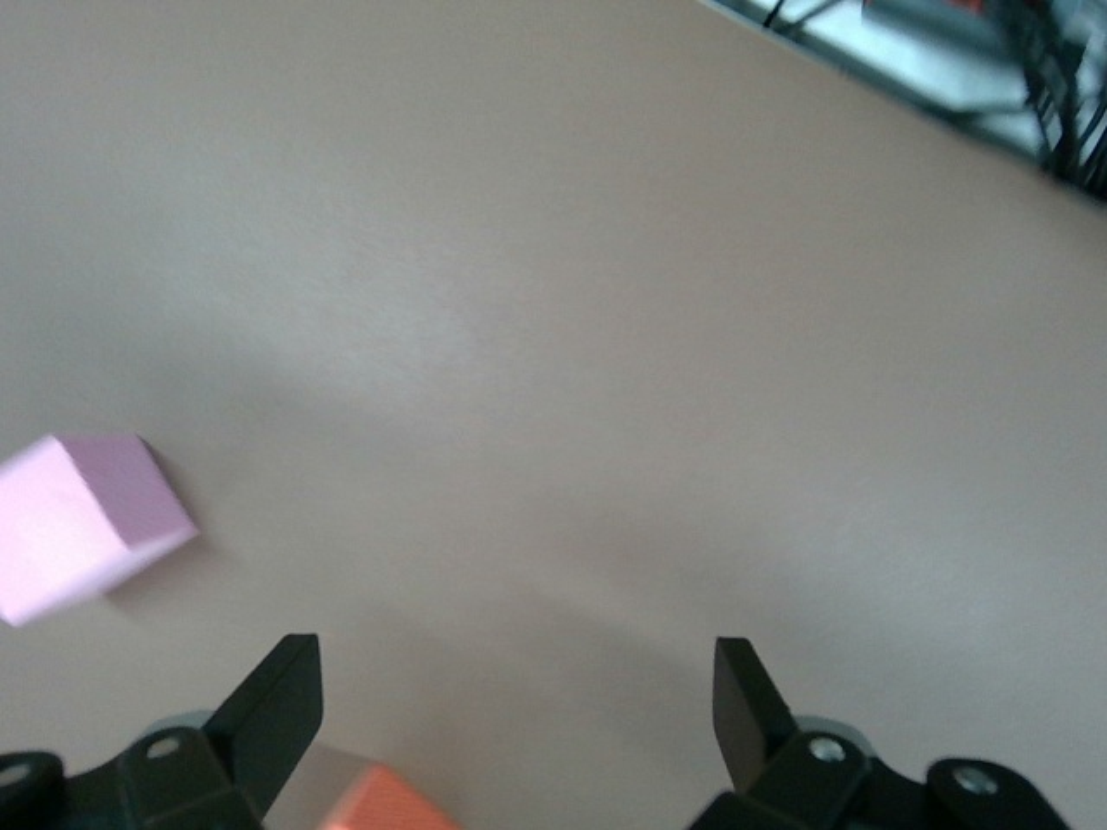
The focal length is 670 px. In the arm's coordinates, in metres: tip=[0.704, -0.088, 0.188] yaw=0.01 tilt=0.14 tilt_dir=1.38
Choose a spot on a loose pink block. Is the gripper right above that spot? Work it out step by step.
Loose pink block: at (85, 521)
Spot straight below the gripper: (530, 559)
Gap right in the image ≈ -0.197 m
Gap up in the image ≈ 0.029 m
Image right, in the arm's axes = (cos(yaw), sin(yaw)) = (cos(0.01), sin(0.01)) = (1.000, 0.010)
Image up, in the arm's axes = (-sin(yaw), cos(yaw)) = (-0.010, 1.000)
Move = gap right × image right + gap up × image up = -0.197 × (1.000, 0.010) + 0.029 × (-0.010, 1.000) = (-0.197, 0.027) m
New position = tip + move = (0.704, -0.088) + (-0.197, 0.027) = (0.507, -0.061) m
Length of the move = √((-0.197)² + 0.027²) = 0.199 m
Lined up (within 0.02 m)? 0.199 ≥ 0.02, so no
